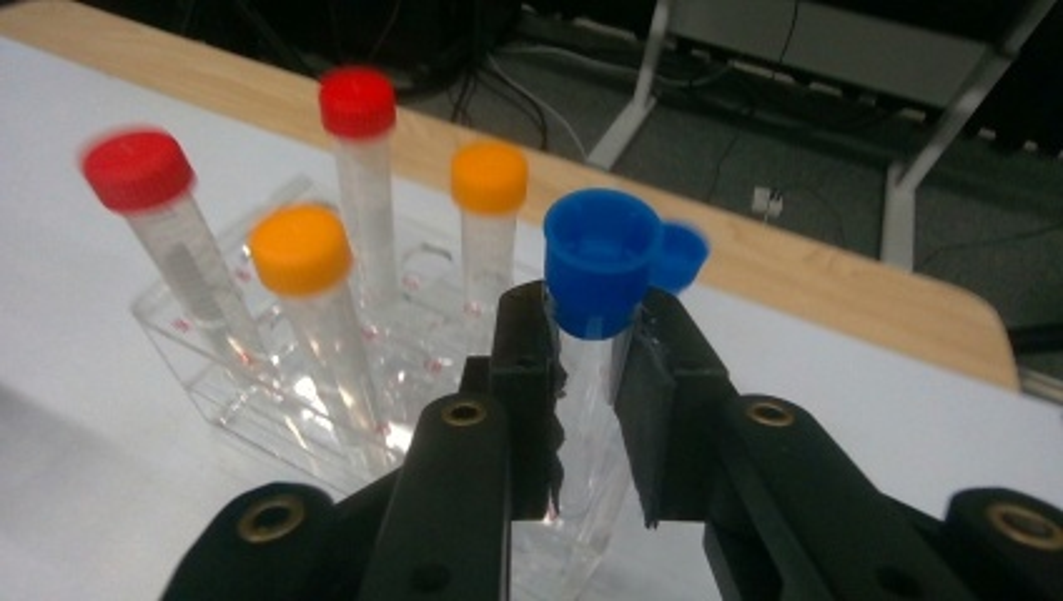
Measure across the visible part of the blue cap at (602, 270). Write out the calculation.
Actual span ≈ 2.1 cm
Edge pixels: (602, 191), (602, 339)
Span in the image = 339 − 191 = 148 px
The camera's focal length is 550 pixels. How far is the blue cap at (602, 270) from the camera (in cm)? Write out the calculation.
Depth = focal length × actual span / span in the image = 550 × 2.1 / 148 = 7.8 cm
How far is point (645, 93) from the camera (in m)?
1.568
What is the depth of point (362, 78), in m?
0.155
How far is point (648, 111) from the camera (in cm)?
161.8
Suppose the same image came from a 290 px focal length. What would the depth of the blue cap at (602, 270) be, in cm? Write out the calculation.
Depth = focal length × actual span / span in the image = 290 × 2.1 / 148 = 4.1 cm
